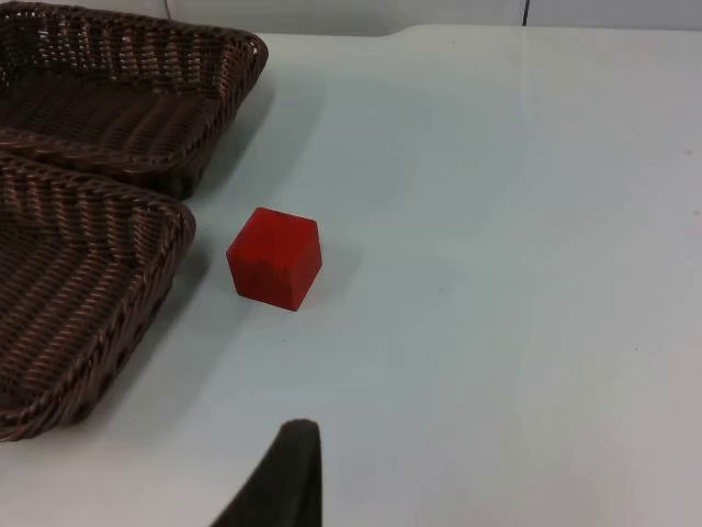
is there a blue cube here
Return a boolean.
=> false
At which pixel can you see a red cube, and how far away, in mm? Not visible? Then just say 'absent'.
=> [275, 258], 457 mm
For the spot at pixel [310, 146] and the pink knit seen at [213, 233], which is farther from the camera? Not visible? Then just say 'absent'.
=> absent
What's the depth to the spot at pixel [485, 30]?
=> 715 mm
